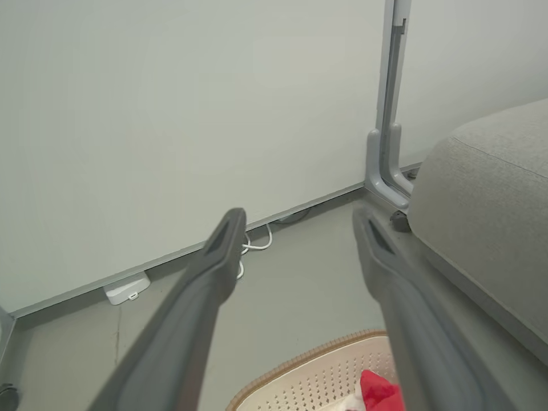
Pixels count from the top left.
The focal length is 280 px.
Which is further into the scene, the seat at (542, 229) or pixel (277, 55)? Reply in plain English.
Looks like pixel (277, 55).
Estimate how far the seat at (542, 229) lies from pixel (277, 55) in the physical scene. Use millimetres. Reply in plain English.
That's roughly 536mm.
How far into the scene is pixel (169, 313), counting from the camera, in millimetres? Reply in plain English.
Around 70mm.
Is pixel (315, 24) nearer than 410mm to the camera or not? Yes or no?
No
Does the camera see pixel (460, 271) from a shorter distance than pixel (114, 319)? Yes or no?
Yes
